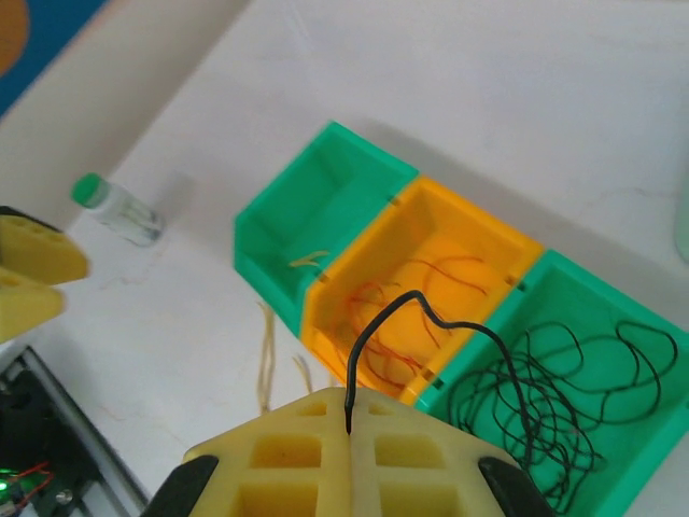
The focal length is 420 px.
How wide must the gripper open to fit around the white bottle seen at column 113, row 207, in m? Approx. 0.047 m.
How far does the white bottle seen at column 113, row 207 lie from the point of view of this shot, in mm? Approx. 488 mm.
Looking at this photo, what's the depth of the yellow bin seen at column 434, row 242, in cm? Approx. 40.8 cm.
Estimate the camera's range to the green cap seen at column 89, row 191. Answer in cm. Approx. 47.4 cm.
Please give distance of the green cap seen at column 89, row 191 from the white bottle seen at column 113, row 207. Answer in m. Approx. 0.029 m.
